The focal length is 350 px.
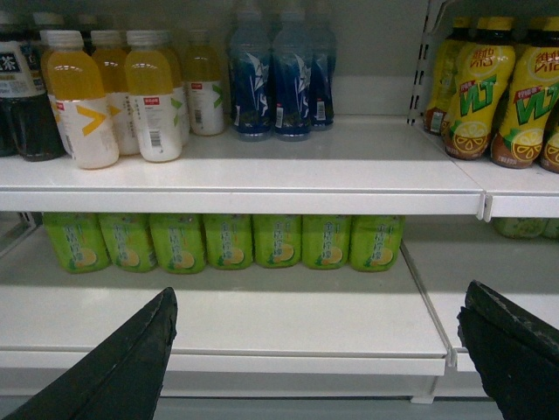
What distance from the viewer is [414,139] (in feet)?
2.21

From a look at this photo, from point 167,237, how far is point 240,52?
0.36 meters

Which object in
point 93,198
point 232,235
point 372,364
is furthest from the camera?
point 232,235

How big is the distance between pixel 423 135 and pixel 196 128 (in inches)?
17.70

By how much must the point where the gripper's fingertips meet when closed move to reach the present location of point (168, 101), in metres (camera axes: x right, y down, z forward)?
(-0.184, -0.195, 0.419)

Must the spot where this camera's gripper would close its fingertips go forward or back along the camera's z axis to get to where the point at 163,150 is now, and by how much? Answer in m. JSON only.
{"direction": "forward", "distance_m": 0.443}

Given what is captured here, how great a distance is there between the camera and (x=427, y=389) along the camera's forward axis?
646 millimetres

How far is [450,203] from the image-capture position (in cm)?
47.7

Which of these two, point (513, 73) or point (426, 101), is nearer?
point (513, 73)

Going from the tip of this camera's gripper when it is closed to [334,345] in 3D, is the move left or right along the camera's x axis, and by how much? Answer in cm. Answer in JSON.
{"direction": "right", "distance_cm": 7.2}

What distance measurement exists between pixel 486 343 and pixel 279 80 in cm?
59.7

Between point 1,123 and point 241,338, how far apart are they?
1.722ft

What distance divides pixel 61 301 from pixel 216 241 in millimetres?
310

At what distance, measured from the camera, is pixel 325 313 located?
0.64 m

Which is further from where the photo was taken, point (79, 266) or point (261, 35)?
point (79, 266)

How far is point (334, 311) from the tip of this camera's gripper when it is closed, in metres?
0.57

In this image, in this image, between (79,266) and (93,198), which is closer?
(93,198)

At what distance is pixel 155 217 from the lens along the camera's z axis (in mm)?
655

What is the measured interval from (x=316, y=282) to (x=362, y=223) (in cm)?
15.1

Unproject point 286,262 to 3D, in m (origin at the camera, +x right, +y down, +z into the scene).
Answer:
(0.003, 0.094, 0.730)

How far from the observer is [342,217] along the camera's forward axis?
67.2cm

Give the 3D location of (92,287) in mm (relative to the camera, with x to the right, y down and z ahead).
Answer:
(-384, 141, 691)

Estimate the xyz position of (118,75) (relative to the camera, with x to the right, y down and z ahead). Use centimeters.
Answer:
(-25.3, -21.3, 52.6)

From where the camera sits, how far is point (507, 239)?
2.720ft

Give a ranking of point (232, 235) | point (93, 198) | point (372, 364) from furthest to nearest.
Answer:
point (232, 235), point (372, 364), point (93, 198)

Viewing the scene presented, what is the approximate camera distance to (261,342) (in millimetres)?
585

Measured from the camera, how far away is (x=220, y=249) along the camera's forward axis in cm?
70.4
